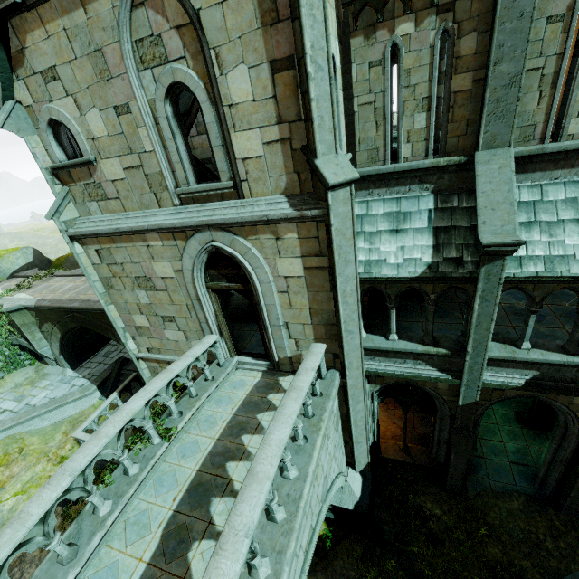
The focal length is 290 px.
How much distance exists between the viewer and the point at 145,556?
4.65 metres

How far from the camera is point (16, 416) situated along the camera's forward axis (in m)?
15.4

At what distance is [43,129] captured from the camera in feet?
22.8

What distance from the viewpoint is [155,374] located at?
35.2 ft

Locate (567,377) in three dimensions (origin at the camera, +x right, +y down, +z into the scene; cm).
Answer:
(703, 223, 732)

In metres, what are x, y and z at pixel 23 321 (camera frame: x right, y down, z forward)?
(-14.98, 1.81, 16.33)

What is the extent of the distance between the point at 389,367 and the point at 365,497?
13.8ft

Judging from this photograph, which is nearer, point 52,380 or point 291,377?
point 291,377

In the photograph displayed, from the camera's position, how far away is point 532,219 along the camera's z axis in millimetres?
6371

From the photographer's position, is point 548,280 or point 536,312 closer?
point 548,280

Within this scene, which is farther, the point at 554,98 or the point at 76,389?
the point at 76,389

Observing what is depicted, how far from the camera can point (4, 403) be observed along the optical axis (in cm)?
1650

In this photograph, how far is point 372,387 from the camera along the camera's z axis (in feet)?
31.5

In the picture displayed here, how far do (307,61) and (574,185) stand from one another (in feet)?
20.5

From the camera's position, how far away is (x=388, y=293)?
25.6 feet

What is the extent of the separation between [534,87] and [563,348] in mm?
6035

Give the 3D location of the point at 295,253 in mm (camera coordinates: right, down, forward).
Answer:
(129, -784, 6348)

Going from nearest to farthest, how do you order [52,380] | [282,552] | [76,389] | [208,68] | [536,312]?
[282,552]
[208,68]
[536,312]
[76,389]
[52,380]

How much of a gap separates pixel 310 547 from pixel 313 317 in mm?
4481

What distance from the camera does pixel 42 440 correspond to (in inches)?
592

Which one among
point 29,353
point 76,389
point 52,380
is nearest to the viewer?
point 76,389

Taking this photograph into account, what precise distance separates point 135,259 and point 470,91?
29.4 ft

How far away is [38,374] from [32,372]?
2.41ft
